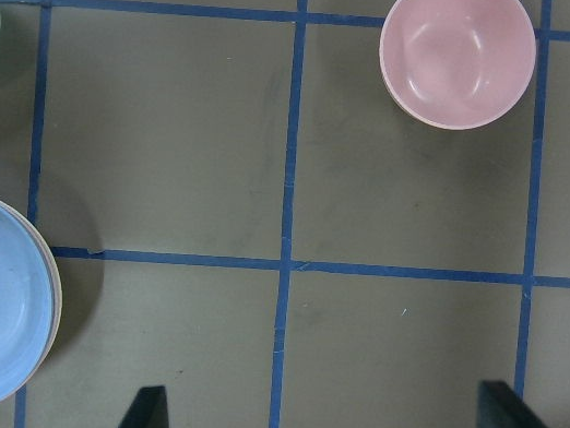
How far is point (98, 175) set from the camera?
1.590 feet

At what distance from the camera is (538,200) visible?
0.495m

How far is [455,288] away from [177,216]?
27.9 cm

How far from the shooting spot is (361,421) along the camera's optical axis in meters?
0.494

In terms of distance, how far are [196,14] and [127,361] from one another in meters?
0.339

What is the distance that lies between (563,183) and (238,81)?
0.331 meters

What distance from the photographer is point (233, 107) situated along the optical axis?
1.591ft

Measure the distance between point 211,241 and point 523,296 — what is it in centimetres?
30.9

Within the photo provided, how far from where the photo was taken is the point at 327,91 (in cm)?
48.6

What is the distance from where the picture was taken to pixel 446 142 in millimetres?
491

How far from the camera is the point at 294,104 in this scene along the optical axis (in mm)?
486

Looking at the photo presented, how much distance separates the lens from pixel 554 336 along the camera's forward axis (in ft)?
1.636

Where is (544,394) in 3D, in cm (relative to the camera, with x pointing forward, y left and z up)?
(49.9, -25.5, -17.8)

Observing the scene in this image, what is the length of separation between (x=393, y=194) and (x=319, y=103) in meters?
0.114

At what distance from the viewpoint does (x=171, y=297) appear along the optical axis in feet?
1.604

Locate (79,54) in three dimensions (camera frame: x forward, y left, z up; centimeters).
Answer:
(48.0, 19.6, 15.2)

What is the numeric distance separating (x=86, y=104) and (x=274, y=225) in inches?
8.41

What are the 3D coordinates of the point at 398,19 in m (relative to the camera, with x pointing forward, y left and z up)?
(0.456, -0.102, 0.175)
